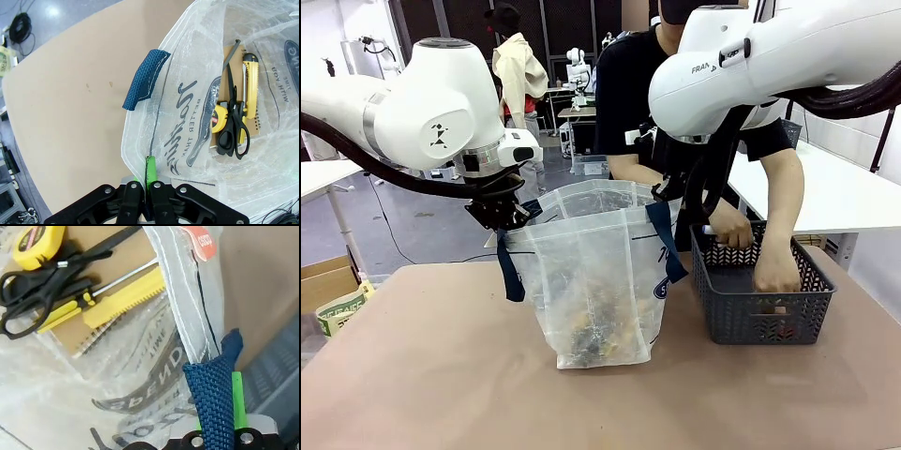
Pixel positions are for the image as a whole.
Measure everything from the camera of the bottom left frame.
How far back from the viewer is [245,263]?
345mm

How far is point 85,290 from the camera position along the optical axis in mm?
321

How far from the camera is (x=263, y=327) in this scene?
35.4 cm

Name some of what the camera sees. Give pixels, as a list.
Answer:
- woven navy strap (205, 378)

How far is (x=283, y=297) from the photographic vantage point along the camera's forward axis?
34.6 centimetres

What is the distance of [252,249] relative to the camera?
34.1 centimetres

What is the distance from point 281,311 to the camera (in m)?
0.349

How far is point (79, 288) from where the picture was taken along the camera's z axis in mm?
321
